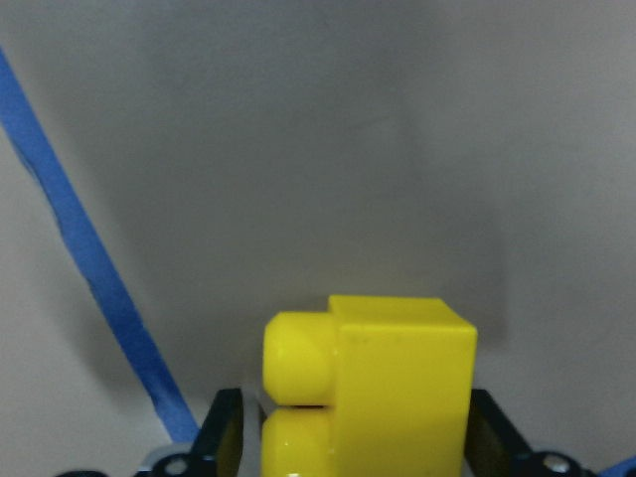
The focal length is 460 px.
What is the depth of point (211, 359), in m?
0.152
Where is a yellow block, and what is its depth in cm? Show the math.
Location: (388, 363)
Edges: (265, 385), (469, 389)
Apparent size = sqrt((469 - 265)^2 + (389 - 385)^2) = 204 px
True size: about 5.8 cm
Distance from the camera = focal length * true size / apparent size = 460 * 5.8 / 204 = 13.1 cm
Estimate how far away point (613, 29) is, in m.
0.147
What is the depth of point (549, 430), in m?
0.167
